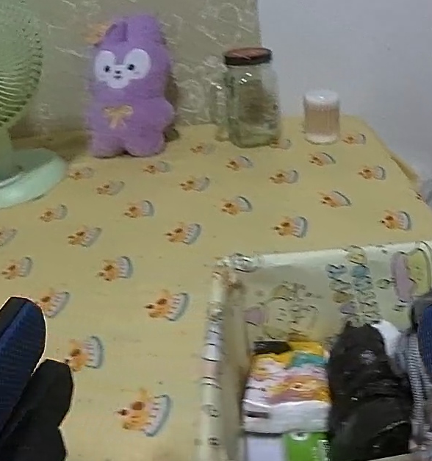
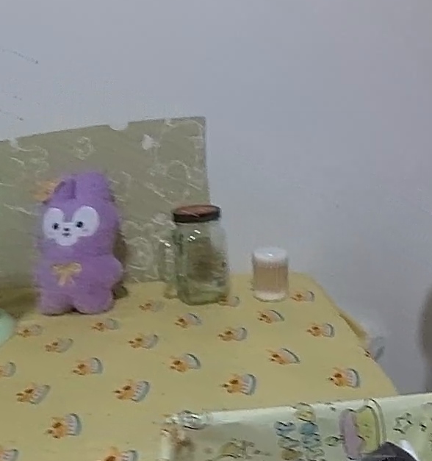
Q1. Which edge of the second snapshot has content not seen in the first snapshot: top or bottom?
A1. top

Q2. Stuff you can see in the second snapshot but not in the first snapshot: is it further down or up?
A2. up

